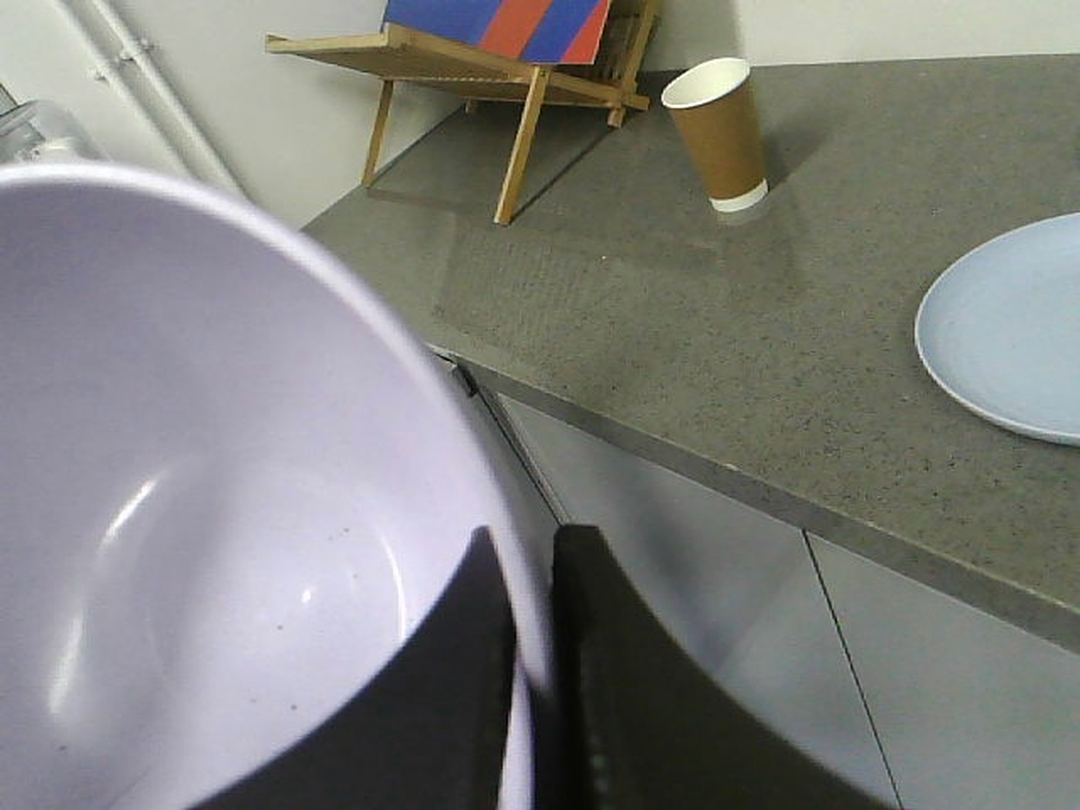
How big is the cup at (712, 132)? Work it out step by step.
Physical size ≈ 15.1 cm
Endpoints: (702, 62), (725, 211)
Size in pixels = √((725 − 702)² + (211 − 62)²) = 151 px
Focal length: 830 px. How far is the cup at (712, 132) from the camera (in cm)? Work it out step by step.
Distance from the camera = focal length × physical size ÷ size in pixels = 830 × 15.1 ÷ 151 = 83.0 cm
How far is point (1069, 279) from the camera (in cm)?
60.3
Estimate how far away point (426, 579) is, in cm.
16.5
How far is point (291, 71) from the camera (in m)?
1.312
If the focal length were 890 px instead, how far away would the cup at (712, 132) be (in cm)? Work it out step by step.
Distance from the camera = focal length × physical size ÷ size in pixels = 890 × 15.1 ÷ 151 = 89.0 cm
